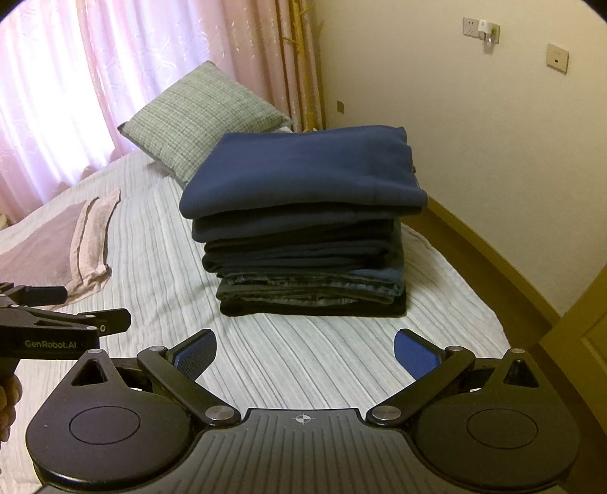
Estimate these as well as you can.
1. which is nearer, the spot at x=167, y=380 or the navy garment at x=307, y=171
Should be the spot at x=167, y=380.
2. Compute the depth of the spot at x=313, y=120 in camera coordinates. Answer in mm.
Somewhere near 1900mm.
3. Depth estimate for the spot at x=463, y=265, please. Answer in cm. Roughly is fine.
I'd say 127cm.
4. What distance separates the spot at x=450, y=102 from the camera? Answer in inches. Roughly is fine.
Close to 40in.
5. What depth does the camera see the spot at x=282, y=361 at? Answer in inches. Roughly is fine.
Roughly 18in from the viewpoint.
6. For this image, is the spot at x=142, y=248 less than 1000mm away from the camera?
yes
